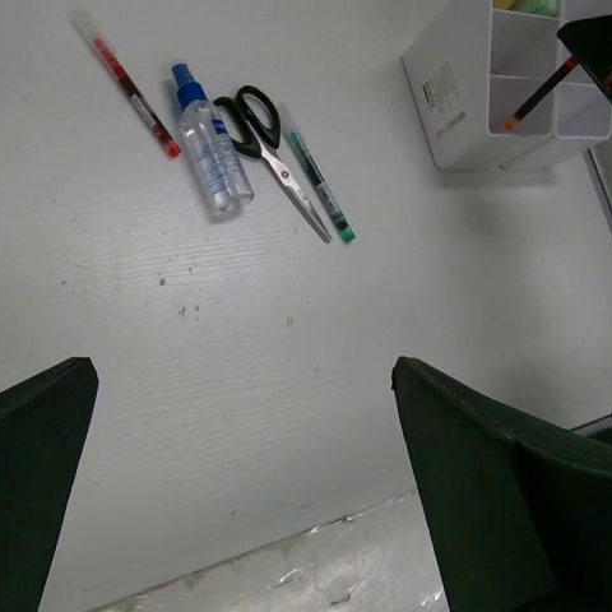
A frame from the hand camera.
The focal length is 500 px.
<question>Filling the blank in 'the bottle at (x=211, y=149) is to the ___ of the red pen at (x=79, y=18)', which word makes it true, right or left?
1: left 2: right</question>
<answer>2: right</answer>
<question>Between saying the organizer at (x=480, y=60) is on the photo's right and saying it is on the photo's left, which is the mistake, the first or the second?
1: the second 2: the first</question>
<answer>1: the second</answer>
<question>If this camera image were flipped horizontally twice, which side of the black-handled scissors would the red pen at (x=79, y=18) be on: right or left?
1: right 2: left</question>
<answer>2: left</answer>
